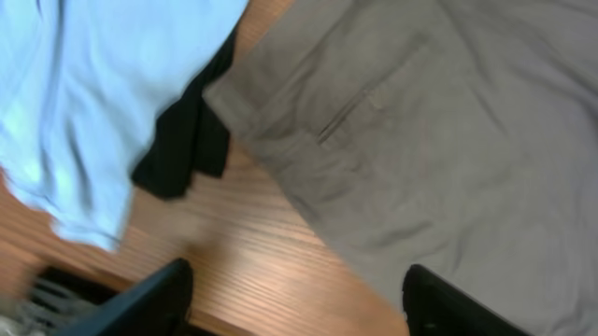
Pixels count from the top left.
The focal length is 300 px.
Is the cloth at (407,105) inside 30 cm of the manipulator's finger tips? Write 1 for yes and 0 for no.
Answer: 1
